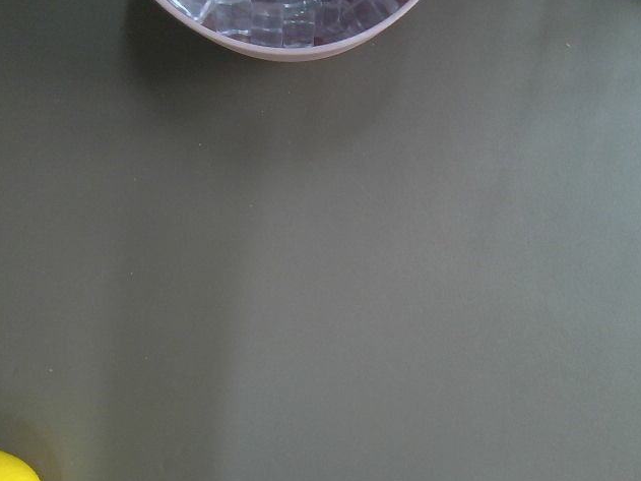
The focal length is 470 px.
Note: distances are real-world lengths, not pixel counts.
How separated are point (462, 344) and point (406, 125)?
0.172 meters

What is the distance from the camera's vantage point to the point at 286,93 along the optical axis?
0.344 meters

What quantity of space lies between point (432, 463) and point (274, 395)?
5.32 inches

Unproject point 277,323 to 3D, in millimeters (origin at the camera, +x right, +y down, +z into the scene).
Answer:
(-32, 63, 356)

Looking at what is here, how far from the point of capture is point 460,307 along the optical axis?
0.361m

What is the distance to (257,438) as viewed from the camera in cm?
36.1

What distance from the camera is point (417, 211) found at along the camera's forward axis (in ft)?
1.162

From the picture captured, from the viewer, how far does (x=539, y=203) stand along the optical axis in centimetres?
35.8

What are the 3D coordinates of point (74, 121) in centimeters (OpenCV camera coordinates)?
(-17.8, -8.6, 33.9)

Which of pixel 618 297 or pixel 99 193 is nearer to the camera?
pixel 99 193

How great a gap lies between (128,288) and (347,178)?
182mm

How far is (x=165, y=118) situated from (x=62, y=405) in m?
0.228

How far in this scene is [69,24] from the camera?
33.4 cm

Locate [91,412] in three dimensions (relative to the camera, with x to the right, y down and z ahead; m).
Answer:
(-0.172, 0.129, 0.354)

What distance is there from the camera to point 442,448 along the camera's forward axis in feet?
1.207

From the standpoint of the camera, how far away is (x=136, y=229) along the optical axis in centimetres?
34.6

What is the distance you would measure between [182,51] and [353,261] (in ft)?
0.648

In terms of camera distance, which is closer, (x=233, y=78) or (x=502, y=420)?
(x=233, y=78)

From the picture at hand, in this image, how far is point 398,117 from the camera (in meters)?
0.349

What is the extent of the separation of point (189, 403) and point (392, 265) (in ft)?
0.610
